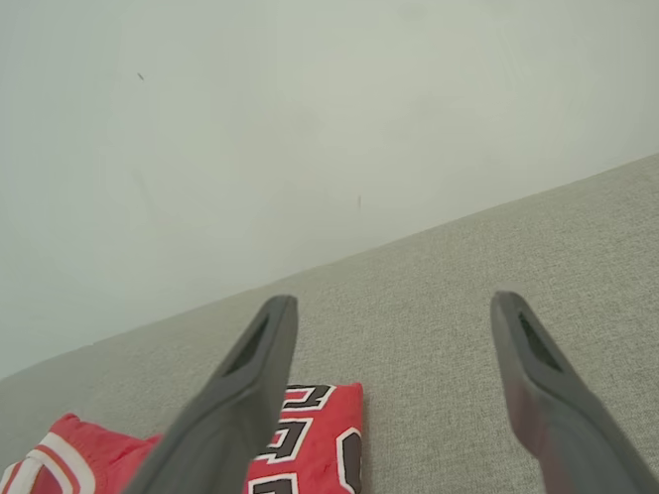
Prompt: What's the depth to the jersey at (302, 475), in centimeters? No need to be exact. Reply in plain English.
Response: The z-distance from the camera to the jersey at (302, 475) is 20 centimeters.

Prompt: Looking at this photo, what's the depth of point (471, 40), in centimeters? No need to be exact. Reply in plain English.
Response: Measured from the camera, point (471, 40) is 55 centimeters away.

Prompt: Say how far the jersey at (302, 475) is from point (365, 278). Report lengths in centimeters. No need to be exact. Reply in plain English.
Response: Measured point to point, the jersey at (302, 475) and point (365, 278) are 22 centimeters apart.

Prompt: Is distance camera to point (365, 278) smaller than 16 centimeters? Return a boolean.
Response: false

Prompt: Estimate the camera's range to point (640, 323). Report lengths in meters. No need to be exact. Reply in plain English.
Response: The estimated depth of point (640, 323) from the camera is 0.22 meters.

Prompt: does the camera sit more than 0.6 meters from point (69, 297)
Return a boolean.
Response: true

